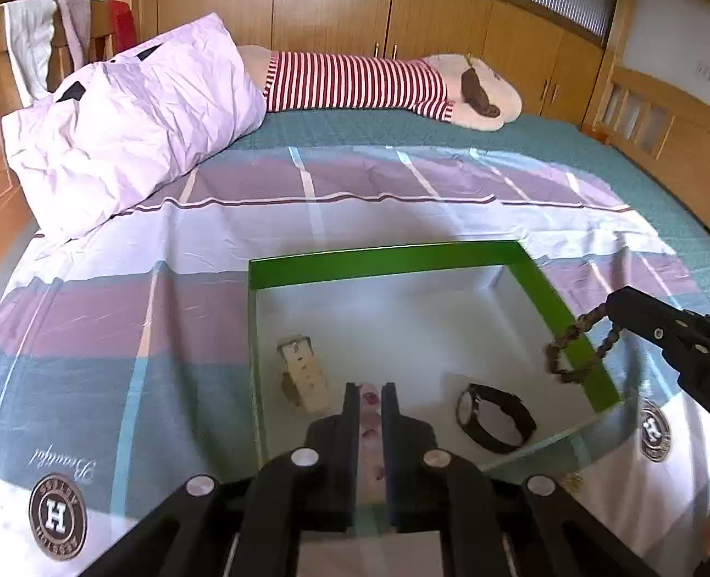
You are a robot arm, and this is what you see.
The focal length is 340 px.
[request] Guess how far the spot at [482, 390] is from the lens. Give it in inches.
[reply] 10.3in
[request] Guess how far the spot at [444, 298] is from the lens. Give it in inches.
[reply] 14.2in
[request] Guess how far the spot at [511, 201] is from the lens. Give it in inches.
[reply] 21.7in
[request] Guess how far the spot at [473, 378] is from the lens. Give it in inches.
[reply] 11.6in
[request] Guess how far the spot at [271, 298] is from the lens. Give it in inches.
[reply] 12.2in
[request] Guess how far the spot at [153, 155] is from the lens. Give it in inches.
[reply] 17.5in
